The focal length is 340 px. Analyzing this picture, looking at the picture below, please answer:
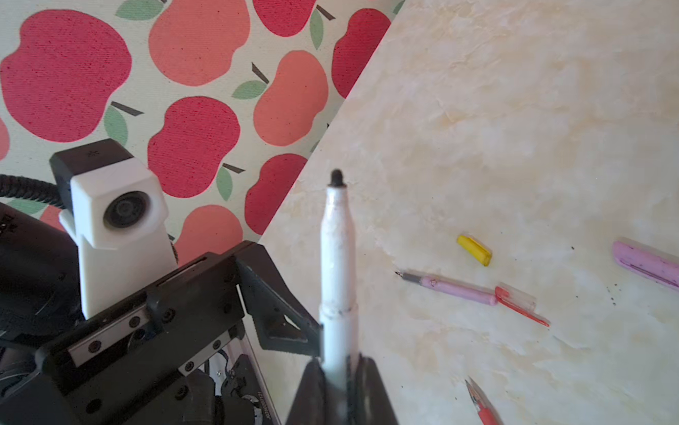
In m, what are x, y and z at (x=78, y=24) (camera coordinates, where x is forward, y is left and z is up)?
(0.475, 0.379, 0.256)

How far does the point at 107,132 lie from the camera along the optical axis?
546 mm

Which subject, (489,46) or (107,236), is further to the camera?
(489,46)

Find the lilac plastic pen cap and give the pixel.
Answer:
(664, 268)

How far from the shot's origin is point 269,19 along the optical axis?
602mm

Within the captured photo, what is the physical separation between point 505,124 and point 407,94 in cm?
18.8

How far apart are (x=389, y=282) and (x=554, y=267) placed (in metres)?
0.184

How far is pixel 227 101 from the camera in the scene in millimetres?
620

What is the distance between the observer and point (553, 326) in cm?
30.4

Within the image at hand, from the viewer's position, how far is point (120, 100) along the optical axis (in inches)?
21.15

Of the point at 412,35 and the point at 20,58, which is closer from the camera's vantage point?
the point at 20,58

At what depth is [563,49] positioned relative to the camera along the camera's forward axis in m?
0.384

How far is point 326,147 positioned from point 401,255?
0.288 meters

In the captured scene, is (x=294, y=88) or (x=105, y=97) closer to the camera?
(x=105, y=97)

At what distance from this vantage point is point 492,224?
1.223 feet

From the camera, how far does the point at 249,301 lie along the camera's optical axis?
0.742ft

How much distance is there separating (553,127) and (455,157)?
0.112 m

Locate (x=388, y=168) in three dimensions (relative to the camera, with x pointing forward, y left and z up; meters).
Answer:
(0.516, -0.074, 0.065)
